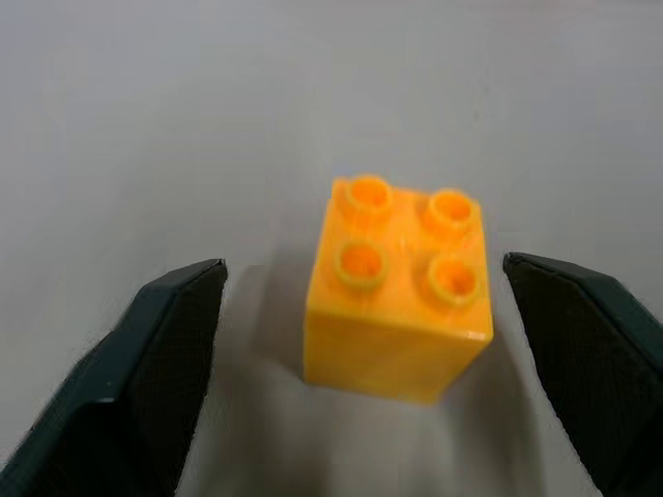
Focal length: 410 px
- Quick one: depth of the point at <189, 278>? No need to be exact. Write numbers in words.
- eight centimetres
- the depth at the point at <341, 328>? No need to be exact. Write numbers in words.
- eight centimetres
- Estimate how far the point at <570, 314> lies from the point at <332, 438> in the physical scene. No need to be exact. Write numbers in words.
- six centimetres
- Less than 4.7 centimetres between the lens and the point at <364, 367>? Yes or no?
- no
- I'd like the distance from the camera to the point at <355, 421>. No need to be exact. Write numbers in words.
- nine centimetres
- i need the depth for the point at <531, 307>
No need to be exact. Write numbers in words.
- nine centimetres
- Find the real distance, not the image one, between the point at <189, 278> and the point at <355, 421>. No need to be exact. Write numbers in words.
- five centimetres
